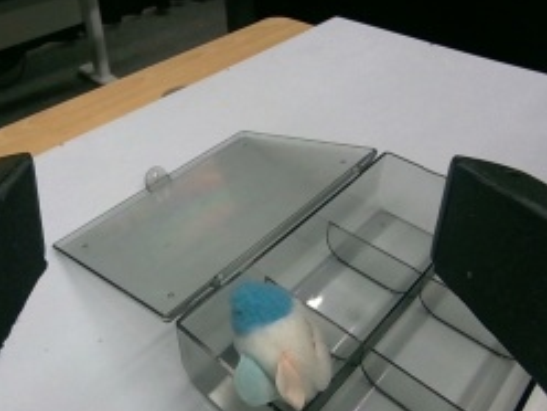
Prompt: Give your best guess for how wide the toy is.
a) 16 mm
b) 38 mm
c) 60 mm
d) 24 mm
Response: b

Prompt: How far is the box from me, looking through this camera?
a) 268 mm
b) 127 mm
c) 564 mm
d) 1187 mm
Response: a

Prompt: distance camera the toy
a) 322 mm
b) 187 mm
Response: b

Prompt: Could you work out the distance between the box at (305, 215) and the toy at (285, 363)?
a) 101 mm
b) 194 mm
Response: a

